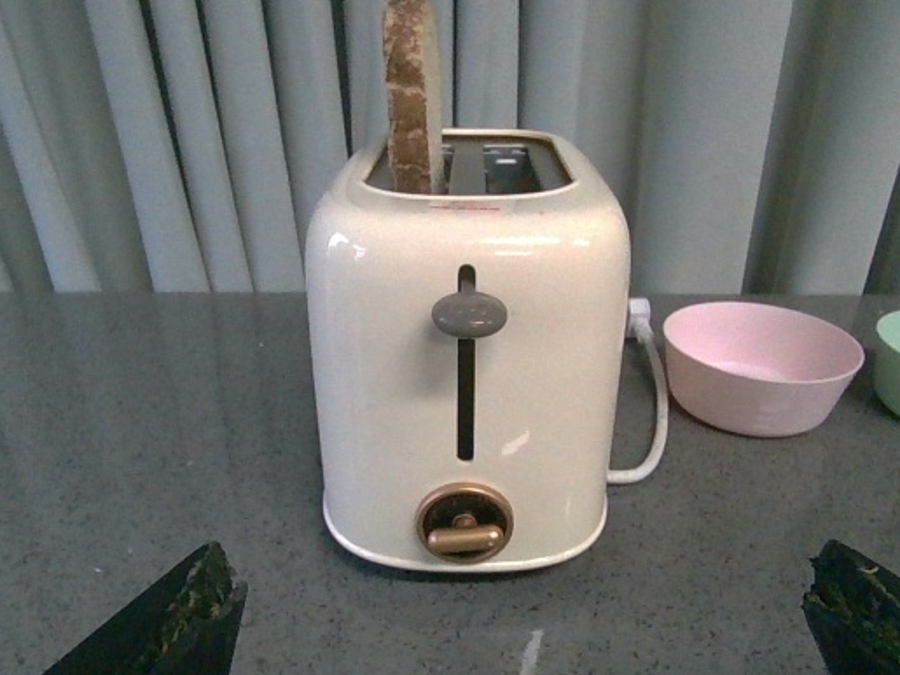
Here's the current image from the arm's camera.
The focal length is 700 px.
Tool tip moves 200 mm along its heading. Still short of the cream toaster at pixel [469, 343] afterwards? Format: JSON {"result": false}
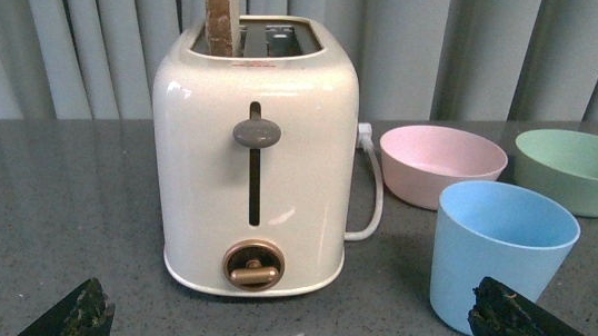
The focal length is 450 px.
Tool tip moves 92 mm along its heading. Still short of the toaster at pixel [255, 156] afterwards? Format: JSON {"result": true}
